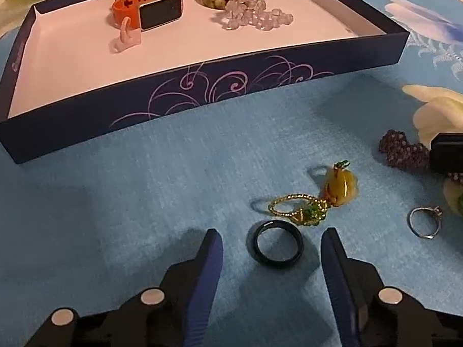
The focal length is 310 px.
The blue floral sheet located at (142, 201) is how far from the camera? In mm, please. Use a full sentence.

Seen from the camera, the blue floral sheet located at (142, 201) lies at a depth of 137 millimeters.

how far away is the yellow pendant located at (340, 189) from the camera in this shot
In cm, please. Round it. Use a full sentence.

From the lens, the yellow pendant located at (340, 189) is about 14 centimeters away.

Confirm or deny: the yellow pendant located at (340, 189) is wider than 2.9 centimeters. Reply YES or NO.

NO

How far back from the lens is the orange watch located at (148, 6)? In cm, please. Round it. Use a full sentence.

The orange watch located at (148, 6) sits 22 centimeters from the camera.

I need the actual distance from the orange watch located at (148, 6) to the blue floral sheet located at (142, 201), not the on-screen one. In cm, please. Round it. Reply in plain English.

Straight-line distance, the orange watch located at (148, 6) to the blue floral sheet located at (142, 201): 17 centimeters.

